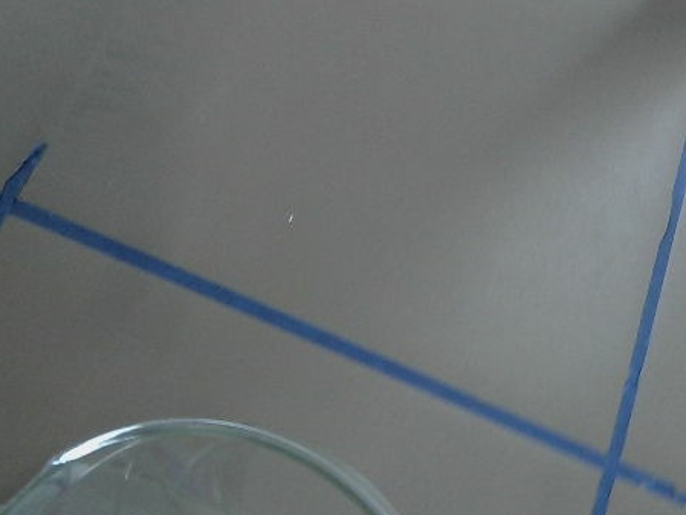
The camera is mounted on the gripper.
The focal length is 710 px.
(1) How far away does pixel (234,413) sit from the point where this was shot? A rough figure will do.
Solution: ~40cm.
(2) What's the 3D distance pixel (532,243) to pixel (248,367)? A rough figure will do.
Solution: ~20cm.
(3) Find the distance between pixel (260,60) and the camera. A rough figure will do.
Solution: ~47cm.
(4) Determine whether pixel (634,234) or pixel (248,367) is closer to the camera.
Solution: Pixel (248,367).
(5) I'd like the distance from the camera to pixel (532,243). A rough figure will do.
Solution: ~47cm.
(6) Is pixel (663,216) more distant from the camera than 80cm?
Solution: No.
(7) Compute the depth of pixel (636,454) in camera coordinates. A rough figure will do.
Solution: ~44cm.
(8) What distance separates pixel (663,216) from pixel (260,60)? A rough figure will do.
Solution: ~30cm.
